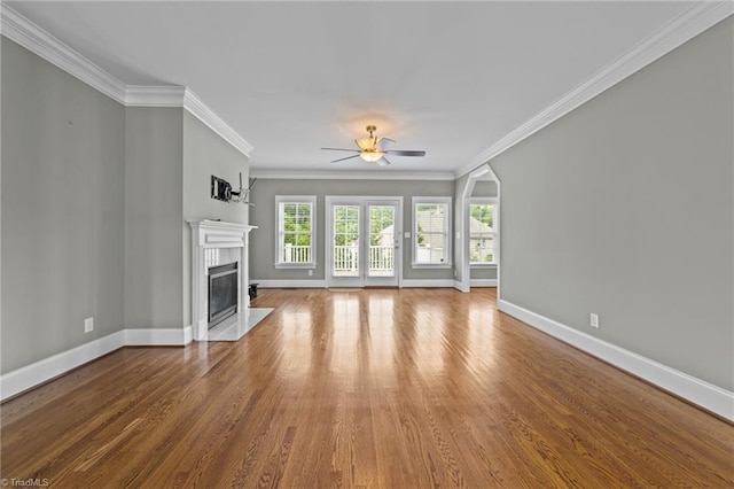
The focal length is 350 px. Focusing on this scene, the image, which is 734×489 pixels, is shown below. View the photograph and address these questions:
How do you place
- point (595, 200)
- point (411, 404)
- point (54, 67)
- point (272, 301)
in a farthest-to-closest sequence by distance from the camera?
point (272, 301), point (595, 200), point (54, 67), point (411, 404)

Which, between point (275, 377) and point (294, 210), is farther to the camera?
point (294, 210)

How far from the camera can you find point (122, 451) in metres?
1.87

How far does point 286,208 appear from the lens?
8.38m

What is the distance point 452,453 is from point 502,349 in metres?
2.05

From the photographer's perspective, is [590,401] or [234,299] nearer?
[590,401]

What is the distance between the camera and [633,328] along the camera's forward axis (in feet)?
9.82

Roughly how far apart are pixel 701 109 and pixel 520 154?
8.87 feet

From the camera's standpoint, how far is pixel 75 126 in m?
3.11

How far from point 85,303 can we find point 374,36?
3.50 m

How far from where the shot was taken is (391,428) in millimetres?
2102

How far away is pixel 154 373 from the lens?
298 cm

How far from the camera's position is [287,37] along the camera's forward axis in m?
2.77

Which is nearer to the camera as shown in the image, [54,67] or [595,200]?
[54,67]

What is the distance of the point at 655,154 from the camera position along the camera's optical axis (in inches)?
110

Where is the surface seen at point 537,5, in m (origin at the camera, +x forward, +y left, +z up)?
(2.37, -1.17, 1.64)

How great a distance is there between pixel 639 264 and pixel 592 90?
1798 mm

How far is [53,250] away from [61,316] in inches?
22.2

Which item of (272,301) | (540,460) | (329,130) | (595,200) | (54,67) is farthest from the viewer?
(272,301)

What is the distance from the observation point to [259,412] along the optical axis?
2293 mm

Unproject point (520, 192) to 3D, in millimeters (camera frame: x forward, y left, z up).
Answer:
(5117, -2262, 771)

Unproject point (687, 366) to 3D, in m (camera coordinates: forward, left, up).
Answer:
(2.52, -2.33, -0.89)

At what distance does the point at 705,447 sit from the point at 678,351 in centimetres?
86
